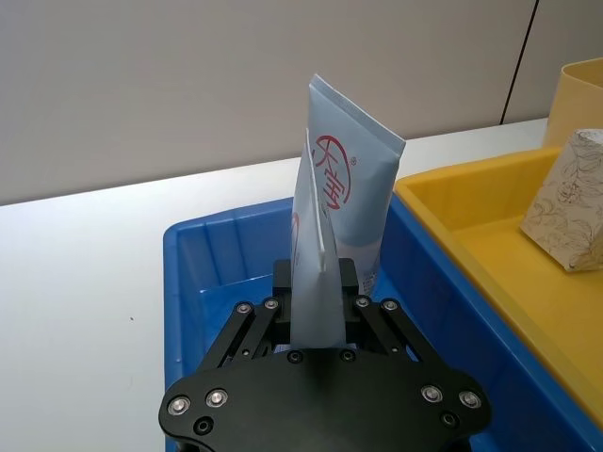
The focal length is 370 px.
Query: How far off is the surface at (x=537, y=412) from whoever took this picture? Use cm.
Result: 17.1 cm
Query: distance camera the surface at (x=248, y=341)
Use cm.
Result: 13.7 cm
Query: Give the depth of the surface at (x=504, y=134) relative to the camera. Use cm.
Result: 52.3 cm
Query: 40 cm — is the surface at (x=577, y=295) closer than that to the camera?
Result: Yes
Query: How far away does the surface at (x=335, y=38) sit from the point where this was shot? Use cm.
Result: 41.1 cm
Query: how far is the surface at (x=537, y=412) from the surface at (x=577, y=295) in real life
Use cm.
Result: 16.0 cm
